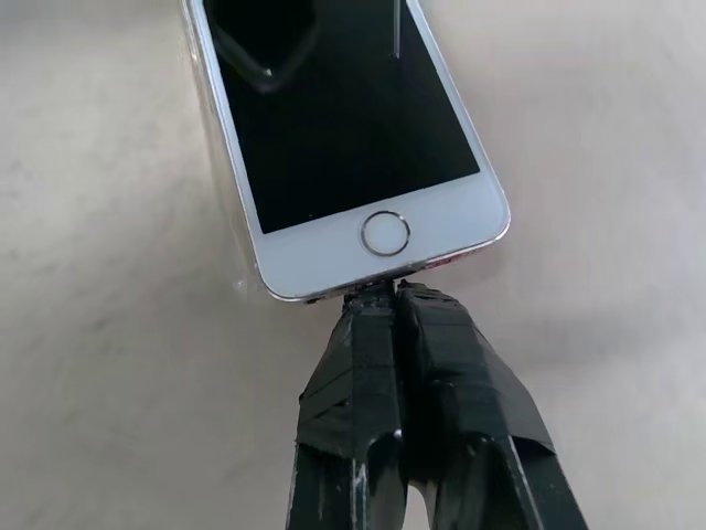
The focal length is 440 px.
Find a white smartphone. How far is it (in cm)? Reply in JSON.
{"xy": [364, 179], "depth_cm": 10.0}
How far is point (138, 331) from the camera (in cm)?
10.3
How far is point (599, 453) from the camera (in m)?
0.102
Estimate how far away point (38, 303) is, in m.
0.103
